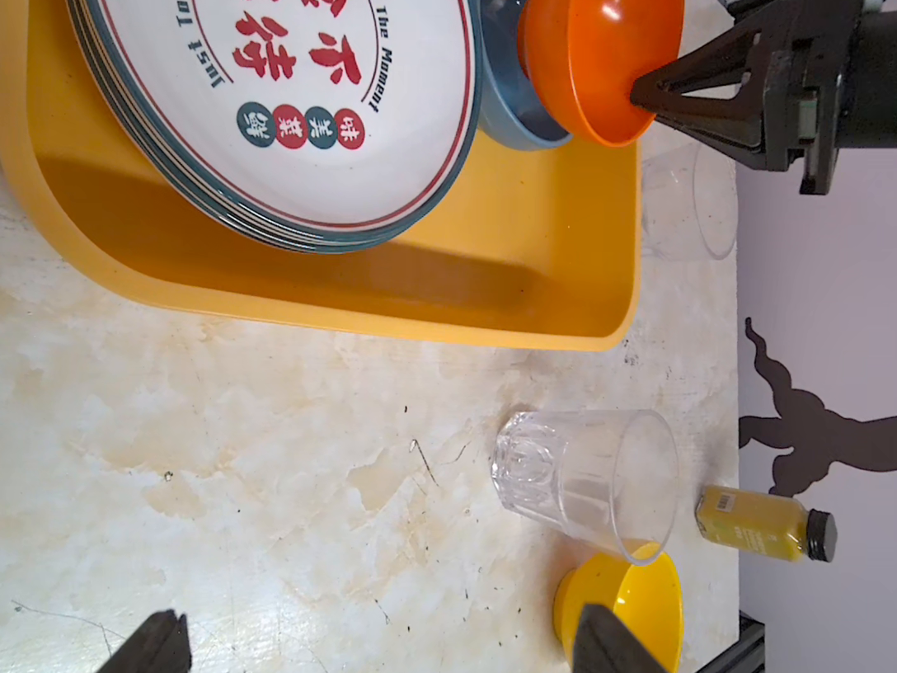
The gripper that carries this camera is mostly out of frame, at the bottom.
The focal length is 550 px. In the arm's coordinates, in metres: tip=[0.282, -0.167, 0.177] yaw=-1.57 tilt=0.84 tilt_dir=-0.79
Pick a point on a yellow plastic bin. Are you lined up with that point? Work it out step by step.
Yellow plastic bin: pixel (517, 262)
Where the gripper would land if lowered straight down: (110, 490)
Gap right in the image ≈ 0.262 m
Gap up in the image ≈ 0.119 m
Image right, in the arm's axes = (cos(yaw), sin(yaw)) = (cos(-1.57), sin(-1.57)) = (0.001, -1.000)
Image up, in the arm's axes = (-sin(yaw), cos(yaw)) = (1.000, 0.001)
Move = gap right × image right + gap up × image up = 0.262 × (0.001, -1.000) + 0.119 × (1.000, 0.001) = (0.119, -0.262) m
Goal = tip + move = (0.282, -0.167) + (0.119, -0.262) = (0.401, -0.429) m
Distance to move = √(0.119² + (-0.262)²) = 0.288 m
Lined up (within 0.02 m)? 0.288 ≥ 0.02, so no
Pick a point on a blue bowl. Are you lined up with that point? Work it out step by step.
Blue bowl: pixel (517, 121)
Where the gripper would land if lowered straight down: (110, 490)
Gap right in the image ≈ 0.203 m
Gap up in the image ≈ 0.183 m
Image right, in the arm's axes = (cos(yaw), sin(yaw)) = (cos(-1.57), sin(-1.57)) = (0.001, -1.000)
Image up, in the arm's axes = (-sin(yaw), cos(yaw)) = (1.000, 0.001)
Move = gap right × image right + gap up × image up = 0.203 × (0.001, -1.000) + 0.183 × (1.000, 0.001) = (0.183, -0.203) m
Goal = tip + move = (0.282, -0.167) + (0.183, -0.203) = (0.465, -0.370) m
Distance to move = √(0.183² + (-0.203)²) = 0.273 m
Lined up (within 0.02 m)? 0.273 ≥ 0.02, so no
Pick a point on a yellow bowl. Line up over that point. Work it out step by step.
Yellow bowl: pixel (659, 627)
Where the gripper would land if lowered straight down: (110, 490)
Gap right in the image ≈ 0.379 m
Gap up in the image ≈ -0.132 m
Image right, in the arm's axes = (cos(yaw), sin(yaw)) = (cos(-1.57), sin(-1.57)) = (0.001, -1.000)
Image up, in the arm's axes = (-sin(yaw), cos(yaw)) = (1.000, 0.001)
Move = gap right × image right + gap up × image up = 0.379 × (0.001, -1.000) + (-0.132) × (1.000, 0.001) = (-0.132, -0.379) m
Goal = tip + move = (0.282, -0.167) + (-0.132, -0.379) = (0.150, -0.546) m
Distance to move = √((-0.132)² + (-0.379)²) = 0.401 m
Lined up already (within 0.02 m)? 0.401 ≥ 0.02, so no
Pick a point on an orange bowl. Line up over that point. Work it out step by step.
Orange bowl: pixel (605, 11)
Where the gripper would land if lowered straight down: (110, 490)
Gap right in the image ≈ 0.238 m
Gap up in the image ≈ 0.242 m
Image right, in the arm's axes = (cos(yaw), sin(yaw)) = (cos(-1.57), sin(-1.57)) = (0.001, -1.000)
Image up, in the arm's axes = (-sin(yaw), cos(yaw)) = (1.000, 0.001)
Move = gap right × image right + gap up × image up = 0.238 × (0.001, -1.000) + 0.242 × (1.000, 0.001) = (0.242, -0.238) m
Goal = tip + move = (0.282, -0.167) + (0.242, -0.238) = (0.524, -0.405) m
Distance to move = √(0.242² + (-0.238)²) = 0.339 m
Lined up already (within 0.02 m)? 0.339 ≥ 0.02, so no
